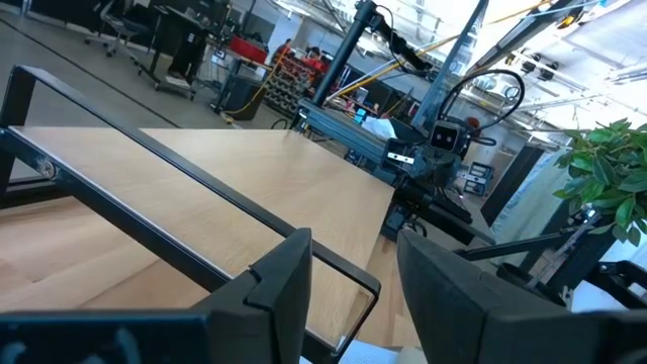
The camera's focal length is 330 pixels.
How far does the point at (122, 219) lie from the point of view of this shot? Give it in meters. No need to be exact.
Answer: 0.16m
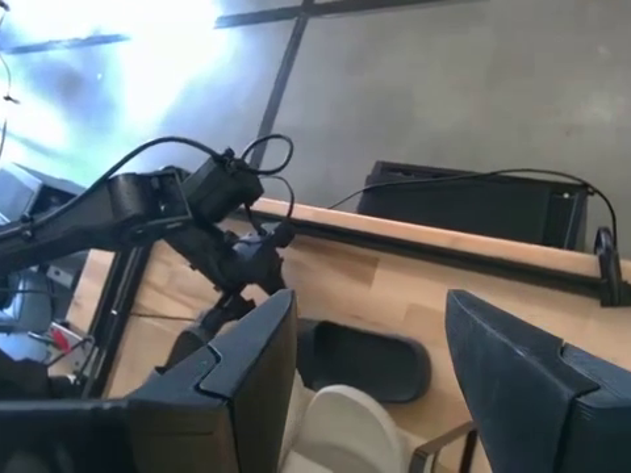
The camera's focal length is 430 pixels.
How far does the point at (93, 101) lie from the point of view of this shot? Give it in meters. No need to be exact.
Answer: 2.84m
